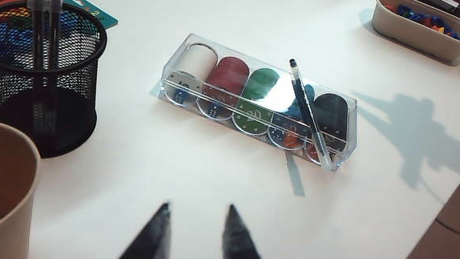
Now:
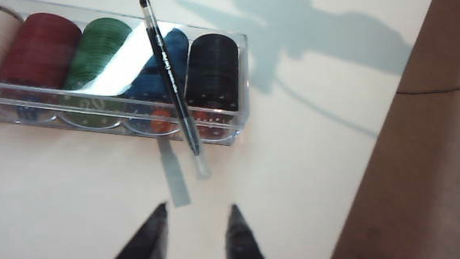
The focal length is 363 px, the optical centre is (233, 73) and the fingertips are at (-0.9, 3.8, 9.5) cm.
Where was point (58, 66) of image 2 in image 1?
[240, 86]
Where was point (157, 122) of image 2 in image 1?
[290, 137]
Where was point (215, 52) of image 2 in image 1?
[335, 104]
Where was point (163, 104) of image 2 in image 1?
[300, 124]
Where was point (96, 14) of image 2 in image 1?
[264, 64]
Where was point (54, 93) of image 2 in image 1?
[239, 98]
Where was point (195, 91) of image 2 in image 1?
[319, 124]
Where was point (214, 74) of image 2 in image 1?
[333, 116]
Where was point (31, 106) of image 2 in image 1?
[220, 105]
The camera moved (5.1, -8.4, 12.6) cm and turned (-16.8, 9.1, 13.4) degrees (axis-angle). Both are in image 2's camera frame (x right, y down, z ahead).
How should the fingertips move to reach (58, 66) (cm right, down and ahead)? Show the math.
In image 1: (240, 86)
Lens distortion: small
Corrected for the turn = (240, 86) rotated by (16.8, -9.1, -13.4) degrees = (171, -17)
Parallax in x = 171 - 58 = 113 px
Pixels from centre = 171 - 233 = -62 px
Depth = (focal length * move right - pixels from centre * move ahead) / parallax = (363 * 5.1 - (-62) * 12.6) / 113 = (1851.3 - (-781.2)) / 113 = 2632.5 / 113 = 23.3 cm
Right of the camera = (x - centre x) * depth / focal length = (58 - 233) * 23.3 / 363 = -11.2 cm
Down from the camera = (y - centre y) * depth / focal length = (66 - 73) * 23.3 / 363 = -0.4 cm
From the fingertips = (right, down, depth) - fingertips = (-11.2, -0.4, 23.3) - (-0.9, 3.8, 9.5) = (-10.3, -4.2, 13.8) cm
Between the fingers? no
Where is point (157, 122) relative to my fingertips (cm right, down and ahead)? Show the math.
In image 1: (290, 137)
Lens distortion: small
Corrected for the turn = (290, 137) rotated by (16.8, -9.1, -13.4) degrees = (233, 22)
Parallax in y = 22 - 122 = -100 px
Pixels from centre = 22 - 73 = -51 px
Depth = (focal length * move down - pixels from centre * move ahead) / parallax = (363 * (-8.4) - (-51) * 12.6) / (-100) = (-3049.2 - (-642.6)) / (-100) = -2406.6 / (-100) = 24.1 cm
Right of the camera = (x - centre x) * depth / focal length = (157 - 233) * 24.1 / 363 = -5.0 cm
Down from the camera = (y - centre y) * depth / focal length = (122 - 73) * 24.1 / 363 = 3.3 cm
From the fingertips = (right, down, depth) - fingertips = (-5.0, 3.3, 24.1) - (-0.9, 3.8, 9.5) = (-4.1, -0.5, 14.6) cm
Between the fingers? no
